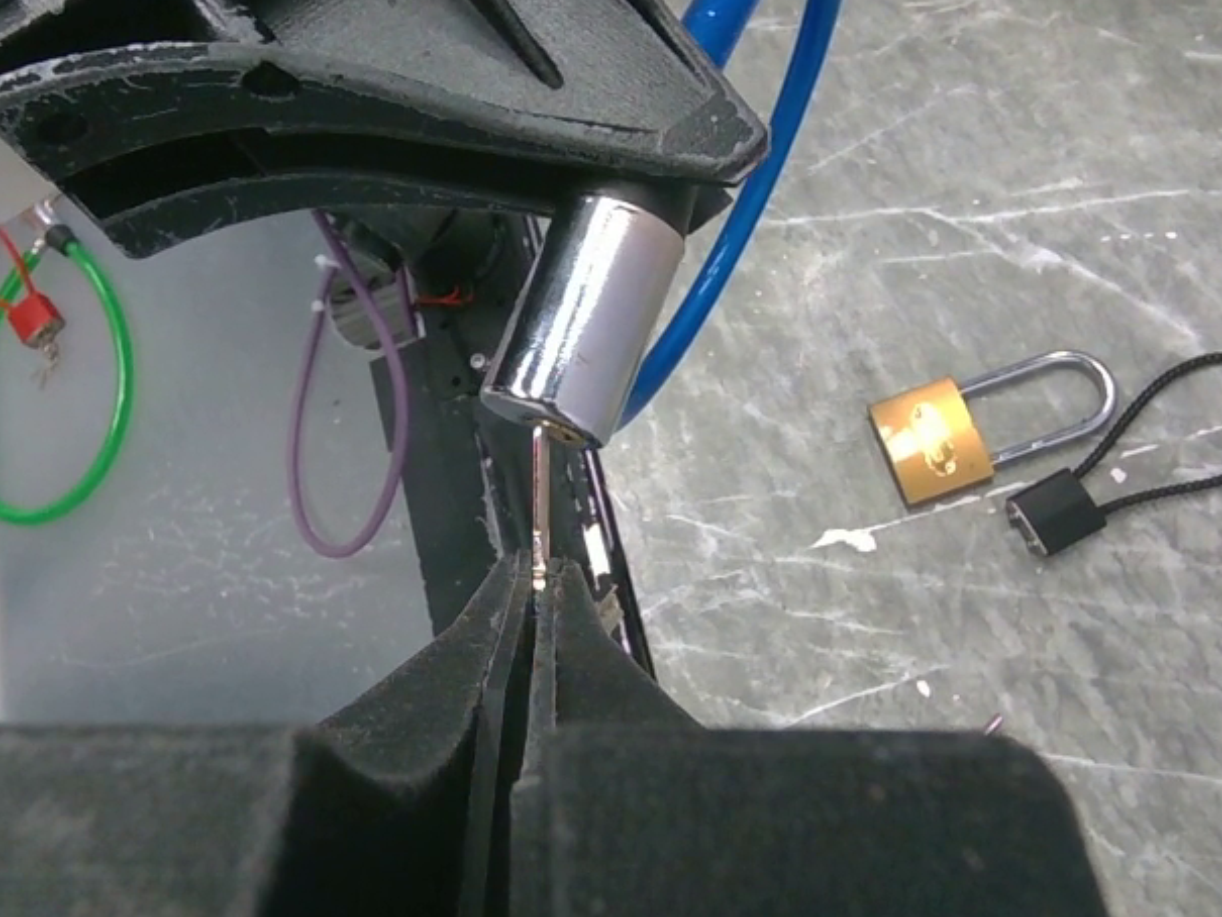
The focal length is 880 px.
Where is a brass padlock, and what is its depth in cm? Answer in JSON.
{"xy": [940, 457], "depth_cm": 44.7}
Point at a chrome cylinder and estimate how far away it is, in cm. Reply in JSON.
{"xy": [578, 336], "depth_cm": 14.8}
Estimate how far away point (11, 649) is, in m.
0.65
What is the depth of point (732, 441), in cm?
50.0
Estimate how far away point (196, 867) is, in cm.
3.0
